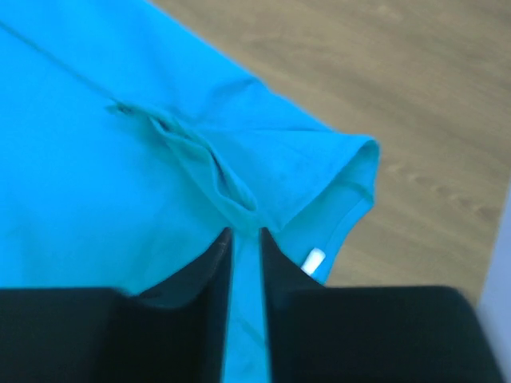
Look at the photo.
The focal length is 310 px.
Along the direction of approach, how far does the fabric at pixel [144, 144] lie ahead of the tips?

11.9 cm

Side of the fabric at pixel [144, 144] with respect to the end effector: left or right?

left

